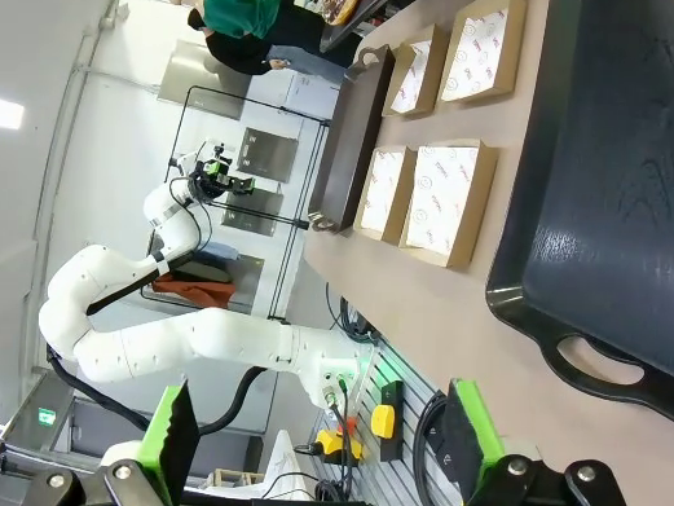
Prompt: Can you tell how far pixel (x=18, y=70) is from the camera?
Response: The depth is 247 centimeters.

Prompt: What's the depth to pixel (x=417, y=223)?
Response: About 60 centimeters from the camera.

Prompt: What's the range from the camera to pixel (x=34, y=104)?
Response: Pixel (x=34, y=104) sits about 288 centimeters away.

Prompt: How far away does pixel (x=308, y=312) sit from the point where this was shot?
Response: It's roughly 387 centimeters from the lens.

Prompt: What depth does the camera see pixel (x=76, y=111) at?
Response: Around 376 centimeters.

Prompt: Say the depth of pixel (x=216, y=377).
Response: Close to 420 centimeters.

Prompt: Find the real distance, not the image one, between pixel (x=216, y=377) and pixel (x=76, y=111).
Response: It's about 283 centimeters.

